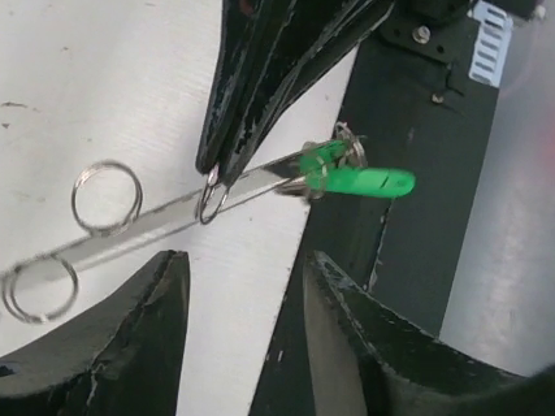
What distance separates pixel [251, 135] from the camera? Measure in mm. 156 mm.
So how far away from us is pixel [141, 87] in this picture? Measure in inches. It's roughly 16.6 in from the lens.
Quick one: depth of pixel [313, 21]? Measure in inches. That's 5.3 in.
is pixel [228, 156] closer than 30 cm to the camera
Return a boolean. true
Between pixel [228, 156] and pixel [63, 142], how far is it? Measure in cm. The distance is about 28.5 cm.
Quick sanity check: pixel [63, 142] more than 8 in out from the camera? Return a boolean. true
